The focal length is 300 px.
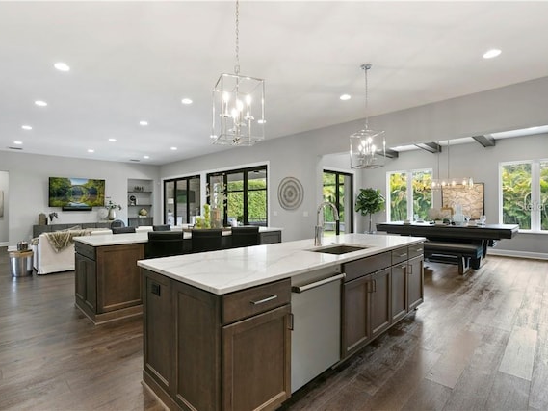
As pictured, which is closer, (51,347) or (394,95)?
(51,347)

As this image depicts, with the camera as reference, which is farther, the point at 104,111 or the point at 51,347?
the point at 104,111

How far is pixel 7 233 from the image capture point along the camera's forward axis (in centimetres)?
924

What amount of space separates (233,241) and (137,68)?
2.39 metres

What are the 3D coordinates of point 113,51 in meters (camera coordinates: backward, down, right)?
(-2.98, -1.59, -1.66)

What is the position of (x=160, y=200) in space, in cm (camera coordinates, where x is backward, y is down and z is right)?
(-1130, -19, -443)

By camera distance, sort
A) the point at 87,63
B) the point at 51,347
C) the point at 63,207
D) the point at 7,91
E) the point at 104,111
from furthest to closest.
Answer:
the point at 63,207, the point at 104,111, the point at 7,91, the point at 87,63, the point at 51,347

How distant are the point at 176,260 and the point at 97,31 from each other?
224 centimetres

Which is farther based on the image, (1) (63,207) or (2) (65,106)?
(1) (63,207)

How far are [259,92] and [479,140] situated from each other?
590 centimetres

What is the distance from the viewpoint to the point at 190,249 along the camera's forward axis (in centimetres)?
365

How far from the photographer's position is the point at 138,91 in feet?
13.4

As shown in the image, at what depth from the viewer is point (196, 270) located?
1780 mm

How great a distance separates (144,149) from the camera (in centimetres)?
821

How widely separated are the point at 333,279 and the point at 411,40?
2433 mm

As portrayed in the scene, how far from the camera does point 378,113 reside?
17.3 feet

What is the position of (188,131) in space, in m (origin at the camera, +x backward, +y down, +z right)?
(-6.27, -1.59, -1.85)

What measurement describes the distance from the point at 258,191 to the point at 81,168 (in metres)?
6.36

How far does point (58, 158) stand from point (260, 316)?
409 inches

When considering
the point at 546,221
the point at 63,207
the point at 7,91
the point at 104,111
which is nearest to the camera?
the point at 7,91

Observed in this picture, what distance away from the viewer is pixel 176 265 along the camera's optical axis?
193 centimetres

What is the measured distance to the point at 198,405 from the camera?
1.59 metres

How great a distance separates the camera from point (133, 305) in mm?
3412
